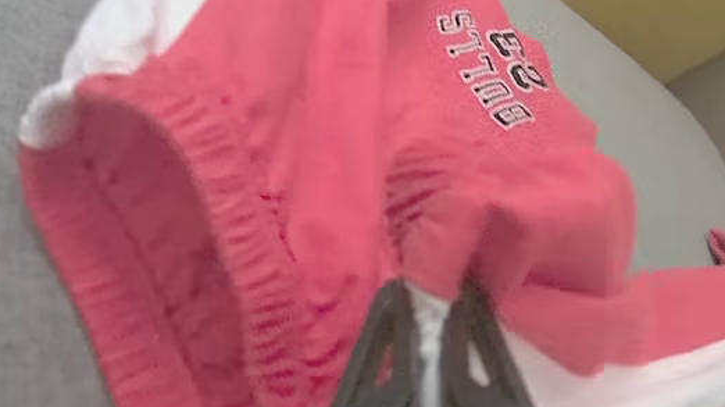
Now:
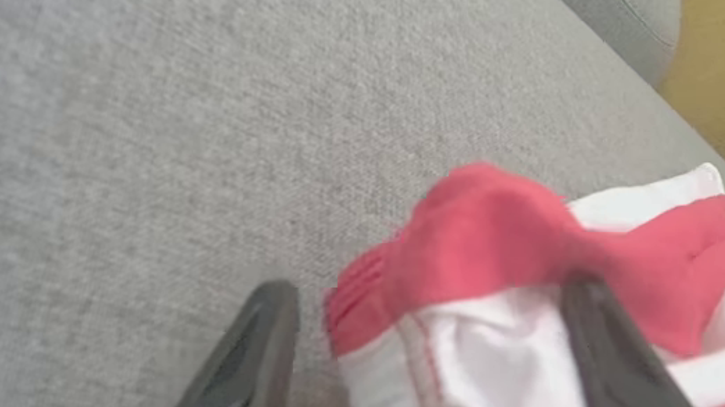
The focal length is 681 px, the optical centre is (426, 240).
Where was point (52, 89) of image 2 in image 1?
out of view
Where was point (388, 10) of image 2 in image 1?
out of view
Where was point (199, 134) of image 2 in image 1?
out of view
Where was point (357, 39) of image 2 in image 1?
out of view
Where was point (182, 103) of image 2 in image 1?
out of view
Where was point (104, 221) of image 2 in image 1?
out of view
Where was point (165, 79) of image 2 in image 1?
out of view
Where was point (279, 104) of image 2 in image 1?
out of view
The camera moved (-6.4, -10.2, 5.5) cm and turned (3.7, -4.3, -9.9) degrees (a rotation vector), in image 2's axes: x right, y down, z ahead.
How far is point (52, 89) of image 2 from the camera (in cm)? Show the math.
Same point in image 1: out of view, so can't triangulate
Estimated depth: about 10.4 cm
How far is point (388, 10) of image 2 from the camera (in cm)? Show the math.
Same point in image 1: out of view, so can't triangulate
Estimated depth: about 18.0 cm
